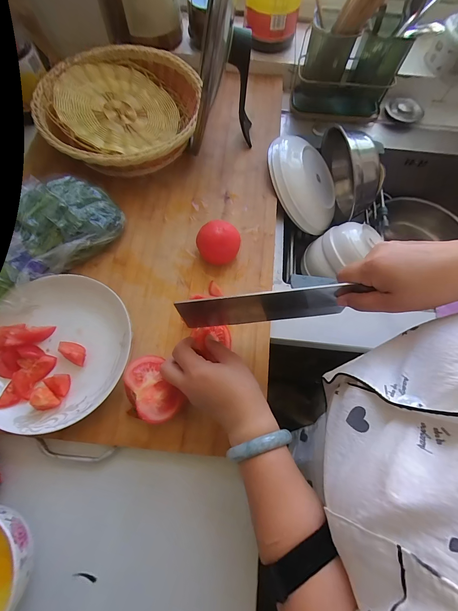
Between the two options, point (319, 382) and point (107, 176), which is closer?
point (107, 176)

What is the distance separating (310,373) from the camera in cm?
116.4

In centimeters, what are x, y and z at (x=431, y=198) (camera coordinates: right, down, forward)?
(50.2, -26.6, 67.7)

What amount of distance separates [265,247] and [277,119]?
30.2 cm

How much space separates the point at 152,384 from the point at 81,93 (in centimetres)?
52.9

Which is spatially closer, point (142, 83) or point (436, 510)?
point (436, 510)

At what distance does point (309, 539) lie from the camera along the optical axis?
22.2cm

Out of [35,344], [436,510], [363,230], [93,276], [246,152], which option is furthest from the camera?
[246,152]

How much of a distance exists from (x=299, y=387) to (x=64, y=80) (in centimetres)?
116.2

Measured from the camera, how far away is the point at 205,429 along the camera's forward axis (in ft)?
1.17

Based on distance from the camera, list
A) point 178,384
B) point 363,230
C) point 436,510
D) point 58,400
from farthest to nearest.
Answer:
point 363,230, point 58,400, point 178,384, point 436,510

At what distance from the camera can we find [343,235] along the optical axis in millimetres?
496

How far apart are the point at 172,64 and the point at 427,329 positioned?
631 millimetres

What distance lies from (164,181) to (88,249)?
0.19 metres

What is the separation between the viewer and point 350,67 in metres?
0.58

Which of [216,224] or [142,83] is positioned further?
[142,83]

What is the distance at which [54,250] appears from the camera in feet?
1.28

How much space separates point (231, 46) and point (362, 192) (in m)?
0.31

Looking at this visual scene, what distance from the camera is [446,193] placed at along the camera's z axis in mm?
661

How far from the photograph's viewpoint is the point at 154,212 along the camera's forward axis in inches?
18.78

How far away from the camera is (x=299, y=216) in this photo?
508mm

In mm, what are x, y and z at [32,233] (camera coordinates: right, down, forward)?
(-276, -101, 384)

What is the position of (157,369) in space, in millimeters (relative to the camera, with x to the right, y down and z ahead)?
(-90, 80, 343)
